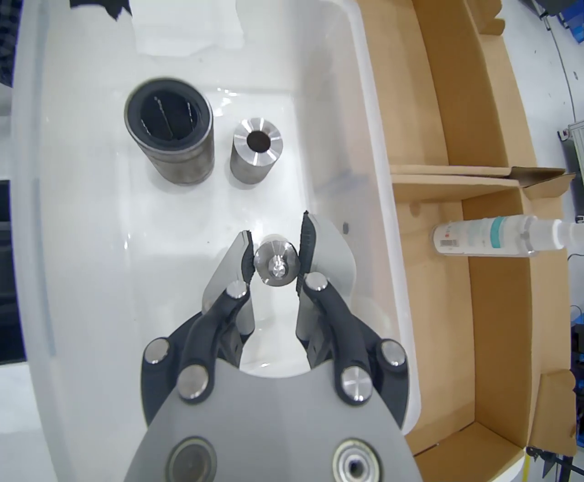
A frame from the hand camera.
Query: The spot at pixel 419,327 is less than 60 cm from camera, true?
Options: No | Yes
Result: Yes
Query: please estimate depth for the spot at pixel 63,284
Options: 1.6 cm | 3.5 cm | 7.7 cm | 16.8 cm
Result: 16.8 cm
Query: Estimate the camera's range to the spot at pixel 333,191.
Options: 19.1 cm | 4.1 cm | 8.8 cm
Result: 19.1 cm
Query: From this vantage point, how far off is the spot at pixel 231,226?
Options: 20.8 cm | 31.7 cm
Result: 20.8 cm
